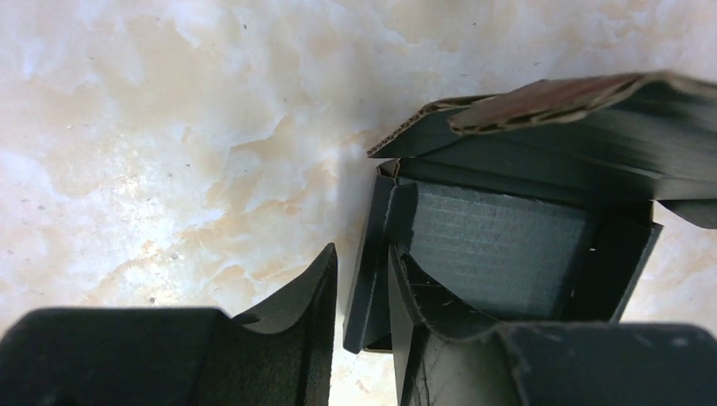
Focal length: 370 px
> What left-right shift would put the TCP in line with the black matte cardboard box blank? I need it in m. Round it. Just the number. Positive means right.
0.07
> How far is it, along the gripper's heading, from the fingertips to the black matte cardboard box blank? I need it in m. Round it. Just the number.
0.03
